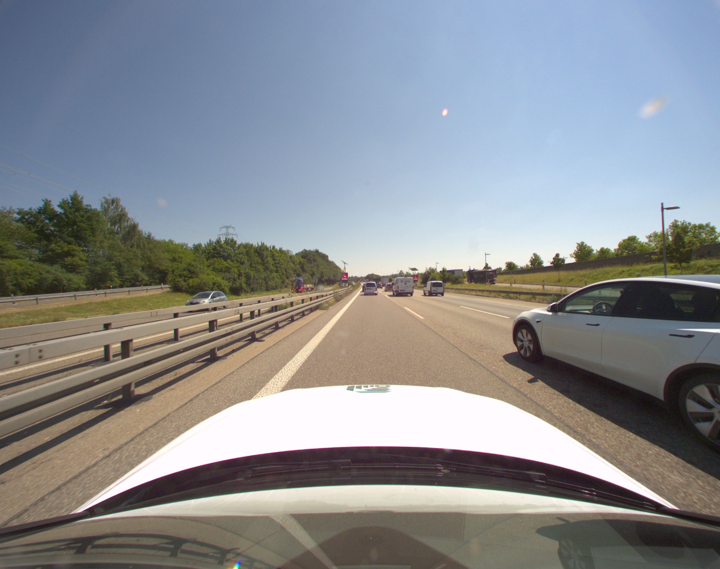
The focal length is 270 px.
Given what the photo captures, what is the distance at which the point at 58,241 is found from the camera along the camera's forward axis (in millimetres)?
40817

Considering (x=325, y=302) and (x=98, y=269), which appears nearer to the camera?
(x=325, y=302)

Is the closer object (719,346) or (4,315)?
(719,346)

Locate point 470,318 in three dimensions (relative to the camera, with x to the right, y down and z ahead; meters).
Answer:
(4.48, 1.49, 11.37)

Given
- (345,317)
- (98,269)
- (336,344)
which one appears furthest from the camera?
(98,269)

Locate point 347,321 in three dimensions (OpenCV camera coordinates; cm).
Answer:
(-72, 156, 1114)

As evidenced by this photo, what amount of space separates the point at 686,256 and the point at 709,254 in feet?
20.4

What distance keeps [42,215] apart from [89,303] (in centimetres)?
2724

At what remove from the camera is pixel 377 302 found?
69.7 feet

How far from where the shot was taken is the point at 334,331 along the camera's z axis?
350 inches

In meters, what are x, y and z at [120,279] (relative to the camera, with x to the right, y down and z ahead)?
(-46.22, -0.66, 51.00)

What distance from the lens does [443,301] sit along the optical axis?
21.8m

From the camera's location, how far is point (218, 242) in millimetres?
60315

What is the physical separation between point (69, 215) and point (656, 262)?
278 feet

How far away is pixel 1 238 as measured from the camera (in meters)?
36.1

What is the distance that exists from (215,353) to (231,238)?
66.0 metres

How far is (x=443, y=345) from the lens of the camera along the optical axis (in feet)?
21.4

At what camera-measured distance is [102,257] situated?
49618 millimetres

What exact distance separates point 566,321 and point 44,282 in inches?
2218

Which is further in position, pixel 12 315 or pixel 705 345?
pixel 12 315

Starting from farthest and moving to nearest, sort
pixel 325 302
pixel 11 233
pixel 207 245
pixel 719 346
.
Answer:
pixel 207 245
pixel 11 233
pixel 325 302
pixel 719 346

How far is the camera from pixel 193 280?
143 feet

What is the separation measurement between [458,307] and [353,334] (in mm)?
10118
